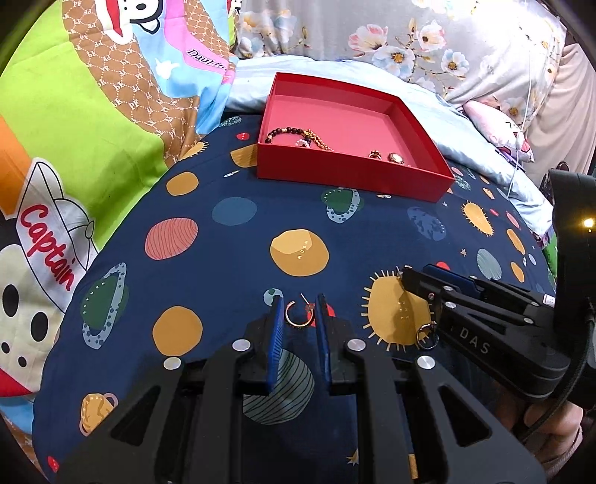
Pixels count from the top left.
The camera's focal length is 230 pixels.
- pixel column 233, row 120 range from camera: 35.3 cm.
- lens-to-pixel column 179, row 171 distance: 23.2 cm.
- farther from viewpoint pixel column 284, row 69 vs pixel column 270, row 54: Pixel column 270, row 54.
- distance from camera to pixel column 338, row 256: 18.4 cm.
